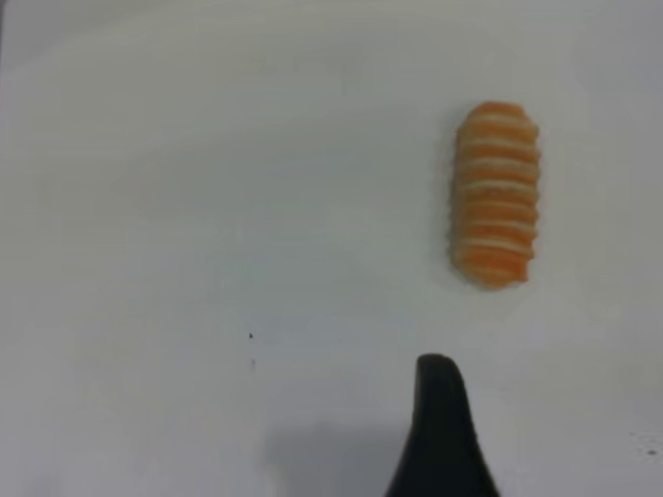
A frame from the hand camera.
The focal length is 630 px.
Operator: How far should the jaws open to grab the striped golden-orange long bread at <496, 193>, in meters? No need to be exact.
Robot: Around 0.06 m
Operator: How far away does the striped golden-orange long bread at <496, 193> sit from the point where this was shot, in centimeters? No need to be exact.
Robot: Around 47 cm
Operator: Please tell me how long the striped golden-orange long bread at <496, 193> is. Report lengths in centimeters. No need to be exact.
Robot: Around 15 cm
